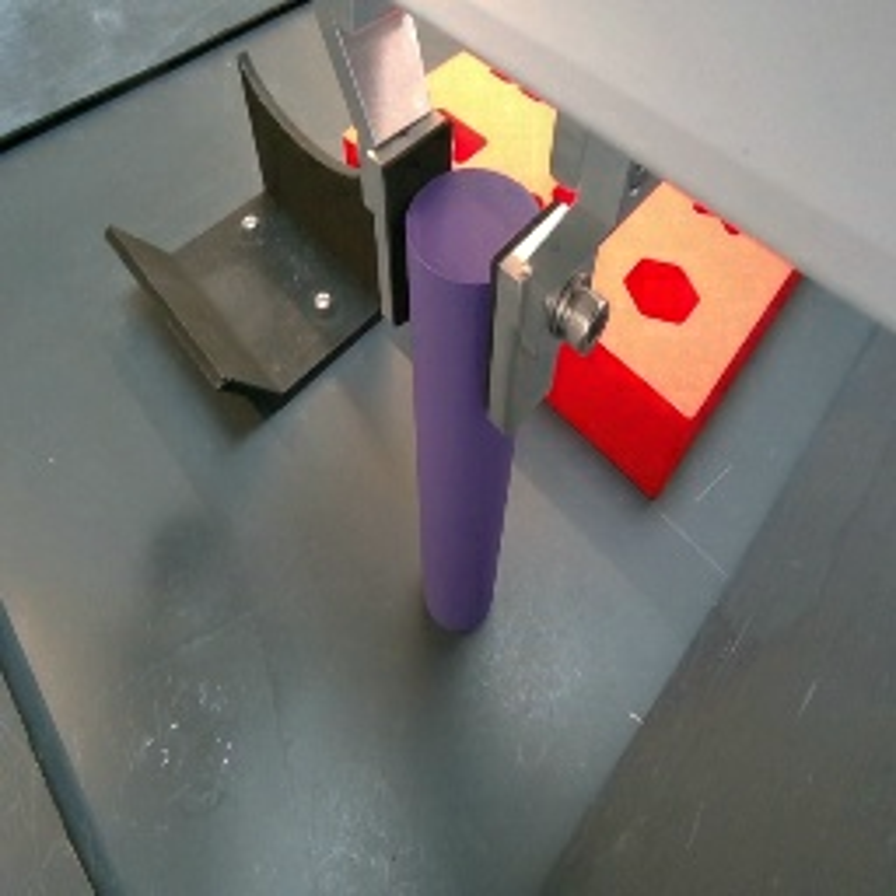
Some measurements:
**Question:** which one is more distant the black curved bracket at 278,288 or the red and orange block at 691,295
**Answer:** black curved bracket

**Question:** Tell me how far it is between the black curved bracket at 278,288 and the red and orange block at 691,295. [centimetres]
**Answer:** 22.6

